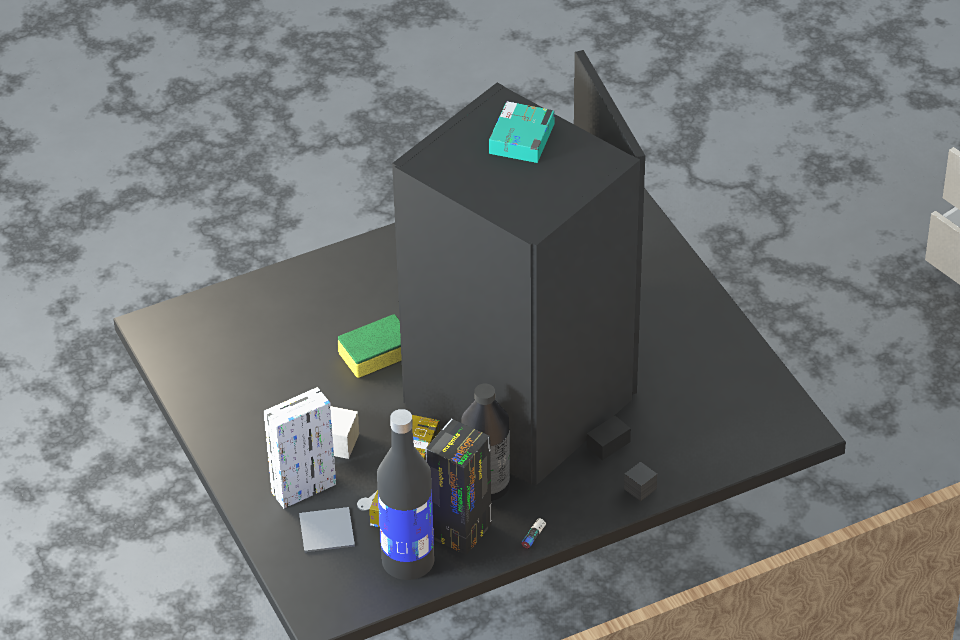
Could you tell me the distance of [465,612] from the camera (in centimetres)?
495.6

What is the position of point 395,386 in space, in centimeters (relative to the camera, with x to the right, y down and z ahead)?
(-12.9, 10.2, 441.8)

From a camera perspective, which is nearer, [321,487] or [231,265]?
[321,487]

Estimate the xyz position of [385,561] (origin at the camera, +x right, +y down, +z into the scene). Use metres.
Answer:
(-0.136, 0.347, 4.142)

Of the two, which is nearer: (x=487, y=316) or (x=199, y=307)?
(x=487, y=316)

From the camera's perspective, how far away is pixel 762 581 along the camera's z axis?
3906mm

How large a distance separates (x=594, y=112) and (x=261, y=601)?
123.7 centimetres

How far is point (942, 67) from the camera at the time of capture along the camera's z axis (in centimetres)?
596.3

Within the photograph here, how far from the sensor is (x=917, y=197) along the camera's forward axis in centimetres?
568.4

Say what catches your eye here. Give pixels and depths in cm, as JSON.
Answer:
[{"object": "cube", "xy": [640, 481], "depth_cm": 422.7}, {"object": "battery", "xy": [533, 533], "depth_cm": 418.6}]

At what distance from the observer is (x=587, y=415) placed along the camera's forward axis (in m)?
4.30

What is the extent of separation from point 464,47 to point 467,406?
6.215ft

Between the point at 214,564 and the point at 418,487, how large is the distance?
1108mm

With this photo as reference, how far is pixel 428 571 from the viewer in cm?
415.4

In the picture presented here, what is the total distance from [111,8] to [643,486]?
7.709 feet

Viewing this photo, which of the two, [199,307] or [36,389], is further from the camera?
[36,389]

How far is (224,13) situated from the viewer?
612.1 centimetres

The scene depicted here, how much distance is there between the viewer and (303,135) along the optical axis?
19.161 feet
